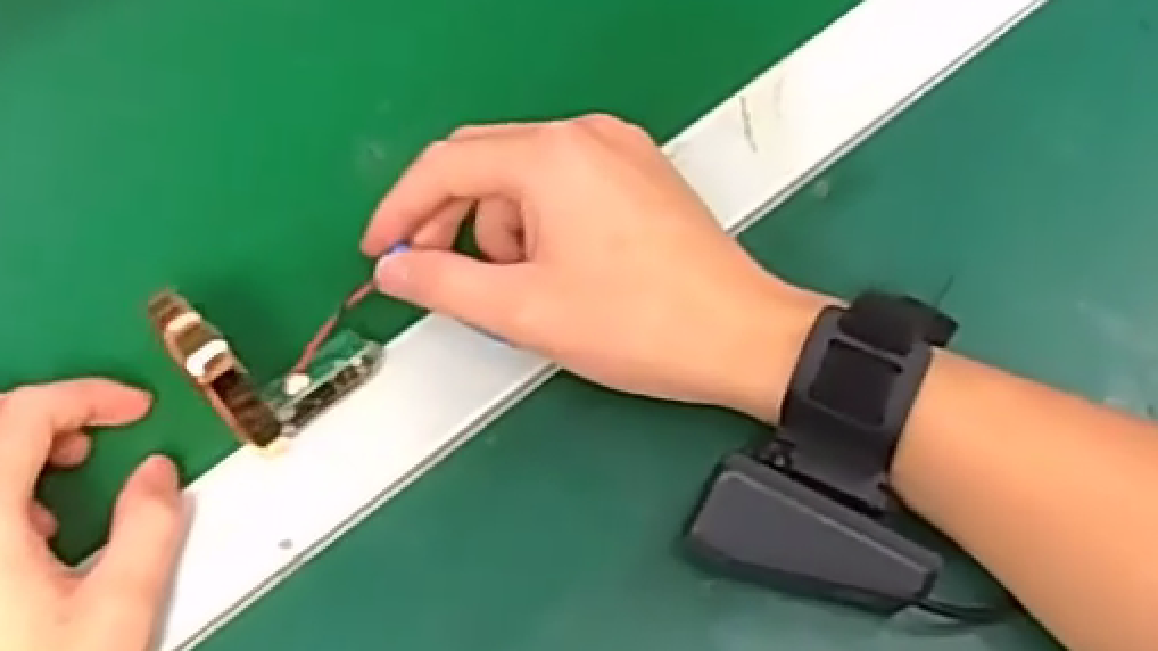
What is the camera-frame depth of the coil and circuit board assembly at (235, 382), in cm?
39.6
